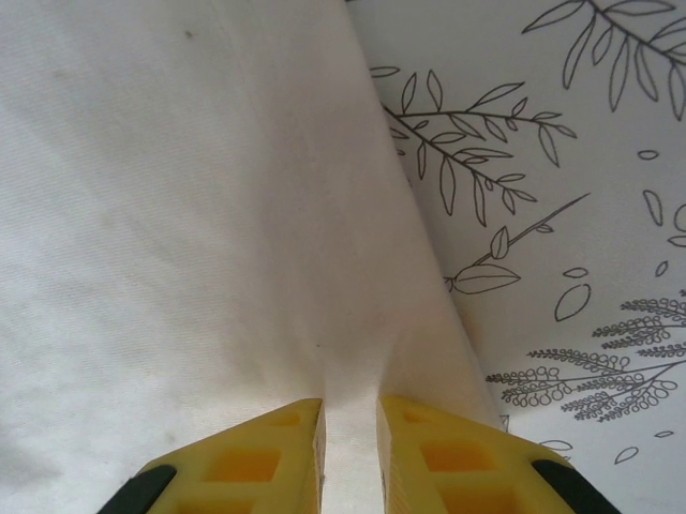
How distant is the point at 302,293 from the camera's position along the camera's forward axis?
8.7 cm

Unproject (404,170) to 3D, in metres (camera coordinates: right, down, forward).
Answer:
(0.010, -0.015, 0.075)

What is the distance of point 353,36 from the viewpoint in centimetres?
6.8

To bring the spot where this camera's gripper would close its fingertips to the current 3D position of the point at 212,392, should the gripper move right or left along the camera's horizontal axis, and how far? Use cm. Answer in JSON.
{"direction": "left", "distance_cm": 3.5}

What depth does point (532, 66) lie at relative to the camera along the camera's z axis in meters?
0.07

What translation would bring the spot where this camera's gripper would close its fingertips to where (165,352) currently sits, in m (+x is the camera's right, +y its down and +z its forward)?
(-0.046, -0.012, 0.010)

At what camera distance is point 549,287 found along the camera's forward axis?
7.8 centimetres

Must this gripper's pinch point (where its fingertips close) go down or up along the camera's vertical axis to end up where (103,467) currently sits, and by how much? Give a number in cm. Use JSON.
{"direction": "down", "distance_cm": 3.0}

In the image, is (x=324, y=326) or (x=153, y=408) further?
(x=153, y=408)

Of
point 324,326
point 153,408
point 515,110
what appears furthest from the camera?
point 153,408

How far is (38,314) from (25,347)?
0.01m

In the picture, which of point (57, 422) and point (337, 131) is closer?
point (337, 131)

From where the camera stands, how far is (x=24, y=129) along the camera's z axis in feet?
0.28

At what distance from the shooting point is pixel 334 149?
0.07 m

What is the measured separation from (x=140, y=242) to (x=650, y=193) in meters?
0.10

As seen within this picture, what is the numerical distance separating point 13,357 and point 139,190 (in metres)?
0.07

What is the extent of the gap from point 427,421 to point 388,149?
50 mm

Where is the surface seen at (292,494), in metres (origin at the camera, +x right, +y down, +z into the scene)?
(-0.007, 0.032, 0.056)

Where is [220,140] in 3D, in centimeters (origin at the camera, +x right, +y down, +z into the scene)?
(-2.4, -2.2, 7.9)

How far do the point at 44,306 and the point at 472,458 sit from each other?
0.348 feet

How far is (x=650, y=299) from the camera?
0.247 feet

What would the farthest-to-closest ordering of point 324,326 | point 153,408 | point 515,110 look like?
point 153,408, point 324,326, point 515,110

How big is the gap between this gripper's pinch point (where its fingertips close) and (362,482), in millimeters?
26

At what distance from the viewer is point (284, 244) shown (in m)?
0.08

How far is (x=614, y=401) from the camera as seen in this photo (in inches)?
3.34

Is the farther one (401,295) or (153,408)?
(153,408)
